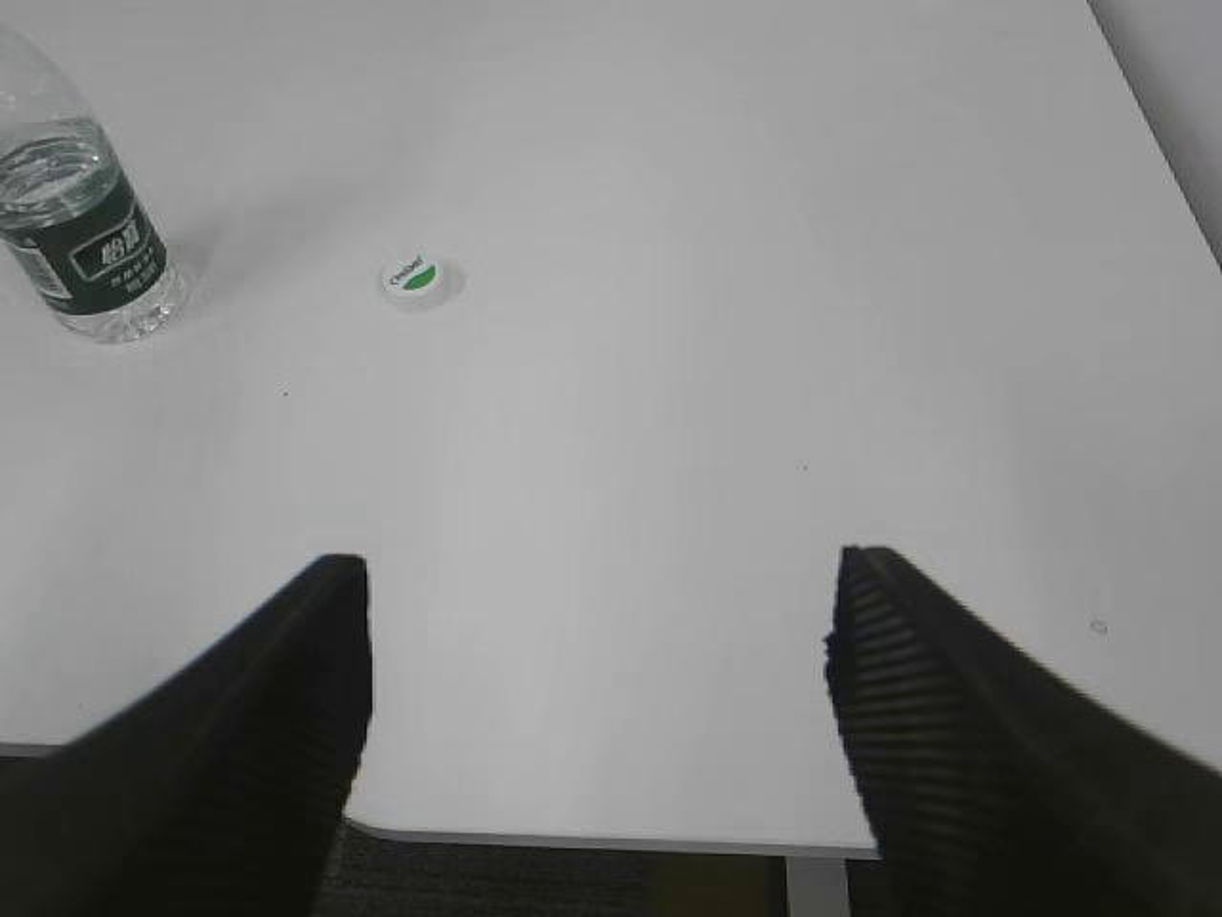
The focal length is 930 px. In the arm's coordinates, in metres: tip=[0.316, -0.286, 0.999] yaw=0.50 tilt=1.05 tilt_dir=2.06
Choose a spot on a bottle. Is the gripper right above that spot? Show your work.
Bottle: pixel (79, 230)
Spot straight below the gripper: below the image
Error right in the image ≈ -0.219 m
Error up in the image ≈ 0.262 m
Image right, in the arm's axes = (cos(yaw), sin(yaw)) = (cos(0.50), sin(0.50)) = (0.878, 0.479)
Image up, in the arm's axes = (-sin(yaw), cos(yaw)) = (-0.479, 0.878)
Move = error right × image right + error up × image up = -0.219 × (0.878, 0.479) + 0.262 × (-0.479, 0.878) = (-0.318, 0.125) m
New position = tip + move = (0.316, -0.286) + (-0.318, 0.125) = (-0.002, -0.161) m
Distance to move = √((-0.318)² + 0.125²) = 0.342 m
Lined up (within 0.02 m)? 0.342 ≥ 0.02, so no
